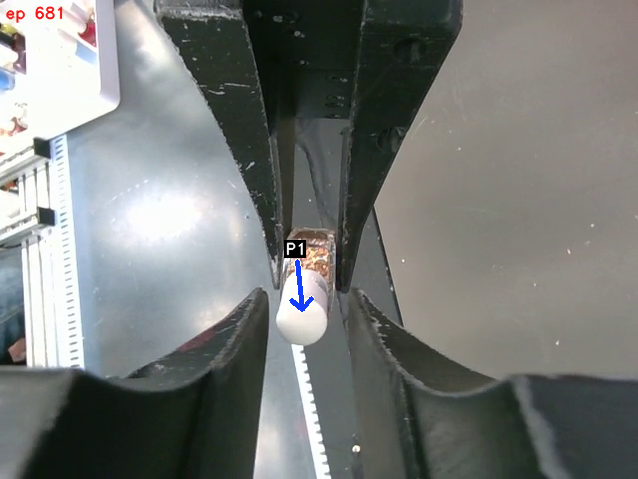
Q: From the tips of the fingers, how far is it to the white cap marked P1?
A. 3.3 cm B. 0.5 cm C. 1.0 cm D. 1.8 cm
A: A
